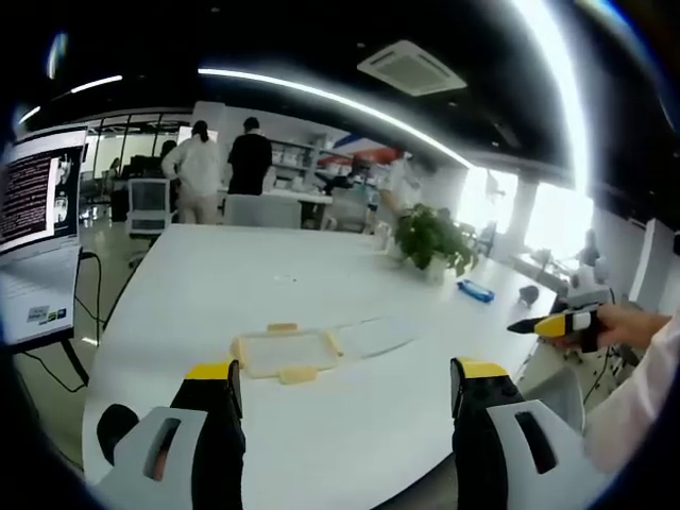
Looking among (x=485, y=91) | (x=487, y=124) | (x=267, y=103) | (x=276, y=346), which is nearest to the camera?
(x=276, y=346)

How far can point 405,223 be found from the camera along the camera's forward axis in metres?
0.924

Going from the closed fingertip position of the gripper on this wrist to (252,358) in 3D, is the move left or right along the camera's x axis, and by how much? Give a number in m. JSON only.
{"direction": "left", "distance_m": 0.162}

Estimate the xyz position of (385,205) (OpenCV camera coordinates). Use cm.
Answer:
(28.3, -36.2, 161.8)

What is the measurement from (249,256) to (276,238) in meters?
0.279

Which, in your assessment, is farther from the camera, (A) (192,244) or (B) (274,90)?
(B) (274,90)

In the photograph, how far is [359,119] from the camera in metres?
4.696

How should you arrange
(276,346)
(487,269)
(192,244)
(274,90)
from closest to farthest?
(276,346) → (192,244) → (487,269) → (274,90)

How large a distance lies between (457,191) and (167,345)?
5.788m

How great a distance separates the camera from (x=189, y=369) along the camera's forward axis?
26.5cm

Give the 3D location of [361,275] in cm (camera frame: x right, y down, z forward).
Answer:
(5.5, 7.6, 81.8)

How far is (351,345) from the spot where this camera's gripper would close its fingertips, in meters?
0.344

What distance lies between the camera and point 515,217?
3.848 meters

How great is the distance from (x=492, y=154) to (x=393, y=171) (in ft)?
13.870

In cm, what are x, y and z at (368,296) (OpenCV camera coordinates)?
(6.4, 12.6, 66.7)

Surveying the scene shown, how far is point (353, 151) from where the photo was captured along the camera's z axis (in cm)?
550.3

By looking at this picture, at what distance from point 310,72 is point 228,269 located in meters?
3.534

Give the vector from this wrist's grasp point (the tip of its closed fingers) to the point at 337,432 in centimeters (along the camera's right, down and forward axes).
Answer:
(-1.0, 19.8, 11.8)

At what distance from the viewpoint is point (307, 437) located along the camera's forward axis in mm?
226

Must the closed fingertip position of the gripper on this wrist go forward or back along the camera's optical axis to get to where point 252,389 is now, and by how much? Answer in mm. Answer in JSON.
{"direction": "forward", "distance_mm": 155}

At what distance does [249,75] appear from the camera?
2575 mm

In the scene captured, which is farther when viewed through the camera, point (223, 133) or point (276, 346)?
point (223, 133)

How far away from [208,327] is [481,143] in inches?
205.47

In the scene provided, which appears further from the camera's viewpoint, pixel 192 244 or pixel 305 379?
pixel 192 244

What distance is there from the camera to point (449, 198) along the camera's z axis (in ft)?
16.819

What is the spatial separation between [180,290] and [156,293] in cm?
6.7

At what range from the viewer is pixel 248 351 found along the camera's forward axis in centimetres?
35.3
